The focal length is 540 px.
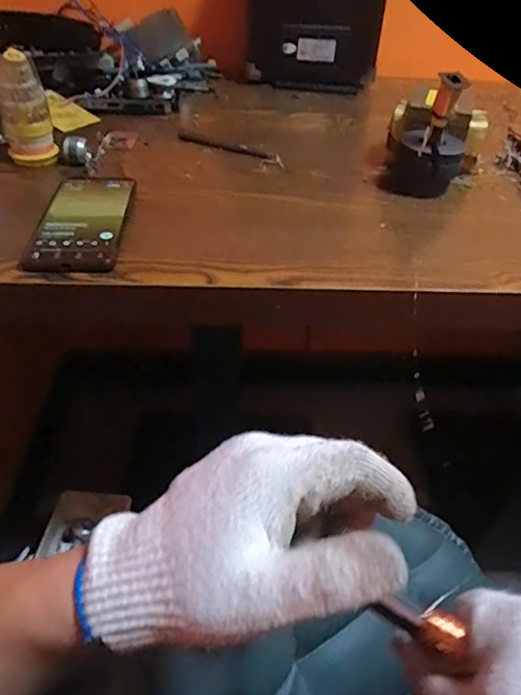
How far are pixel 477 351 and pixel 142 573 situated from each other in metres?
1.144

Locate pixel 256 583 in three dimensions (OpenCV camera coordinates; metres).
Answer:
(-0.002, 0.097, 0.224)

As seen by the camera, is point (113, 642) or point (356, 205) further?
point (356, 205)

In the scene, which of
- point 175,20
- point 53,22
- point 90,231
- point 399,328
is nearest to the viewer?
point 90,231

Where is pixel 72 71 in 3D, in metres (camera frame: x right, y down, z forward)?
(-0.245, -0.360, 0.709)

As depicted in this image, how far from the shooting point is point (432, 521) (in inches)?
20.40

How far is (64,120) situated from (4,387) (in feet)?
1.301

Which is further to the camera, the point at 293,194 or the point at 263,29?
the point at 263,29

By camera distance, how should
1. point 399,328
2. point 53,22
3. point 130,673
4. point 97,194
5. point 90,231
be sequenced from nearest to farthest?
point 130,673 < point 90,231 < point 97,194 < point 53,22 < point 399,328

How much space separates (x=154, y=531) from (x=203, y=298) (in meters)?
0.731

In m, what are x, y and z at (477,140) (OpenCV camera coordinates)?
(0.229, -0.219, 0.575)

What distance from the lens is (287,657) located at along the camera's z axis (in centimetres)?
40.5

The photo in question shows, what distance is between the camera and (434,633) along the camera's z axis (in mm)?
252

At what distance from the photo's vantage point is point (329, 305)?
1.181m

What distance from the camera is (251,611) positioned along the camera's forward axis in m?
0.223

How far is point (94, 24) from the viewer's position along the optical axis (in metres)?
0.733

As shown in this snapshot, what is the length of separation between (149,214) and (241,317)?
560 mm

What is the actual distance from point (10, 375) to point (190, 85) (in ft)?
1.592

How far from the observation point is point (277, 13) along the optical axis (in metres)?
0.757

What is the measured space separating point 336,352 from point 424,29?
2.155ft

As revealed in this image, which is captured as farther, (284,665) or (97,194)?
(97,194)

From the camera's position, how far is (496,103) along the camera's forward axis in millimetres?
820

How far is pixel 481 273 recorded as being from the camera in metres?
0.465
